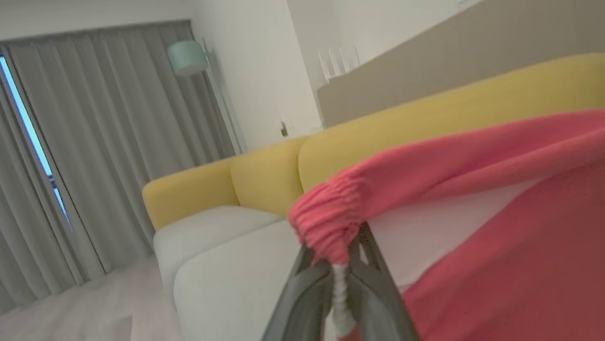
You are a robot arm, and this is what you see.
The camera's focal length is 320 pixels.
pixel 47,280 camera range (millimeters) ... 2649
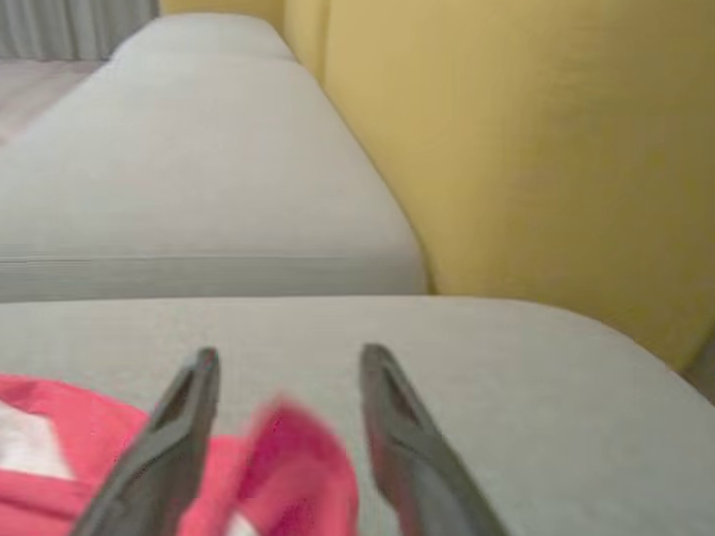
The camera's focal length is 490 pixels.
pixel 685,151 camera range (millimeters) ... 459
